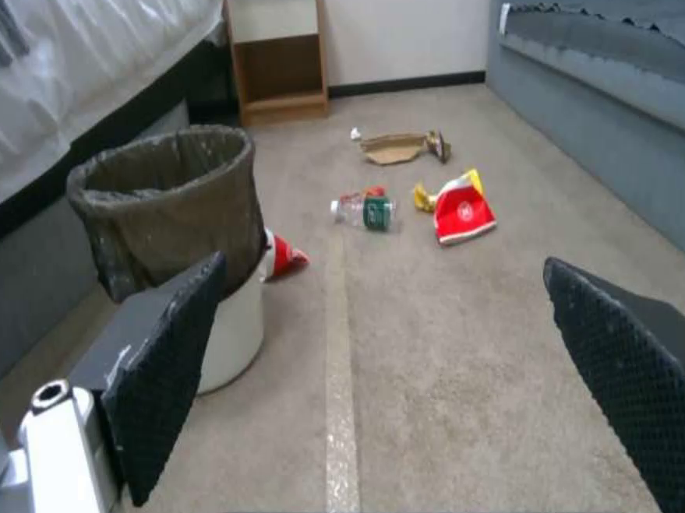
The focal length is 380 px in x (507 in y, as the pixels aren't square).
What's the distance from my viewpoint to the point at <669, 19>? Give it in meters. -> Somewhere near 0.783 m.
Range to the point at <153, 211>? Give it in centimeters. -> About 44.0 cm from the camera.
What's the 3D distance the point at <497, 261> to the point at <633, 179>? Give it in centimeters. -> Roughly 39.8 cm.
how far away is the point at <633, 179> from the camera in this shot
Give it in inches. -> Roughly 34.2 in from the viewpoint.
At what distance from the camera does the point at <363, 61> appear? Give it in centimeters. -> Depth: 187.1 cm.
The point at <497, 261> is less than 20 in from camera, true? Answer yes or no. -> No
